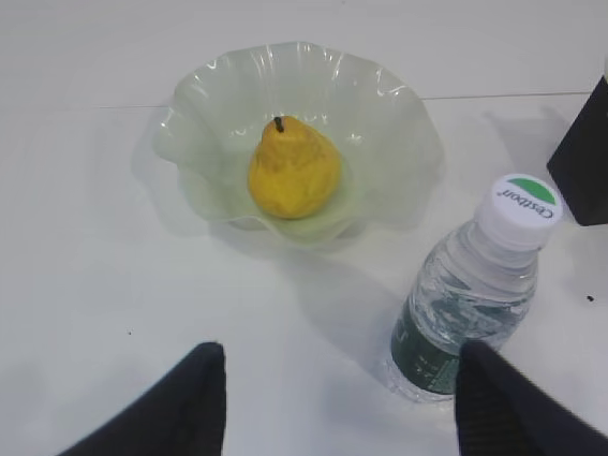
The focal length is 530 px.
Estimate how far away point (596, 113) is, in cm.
42.1
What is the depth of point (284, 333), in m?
0.368
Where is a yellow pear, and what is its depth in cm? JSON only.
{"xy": [294, 167], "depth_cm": 37.5}
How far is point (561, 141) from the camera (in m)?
0.466
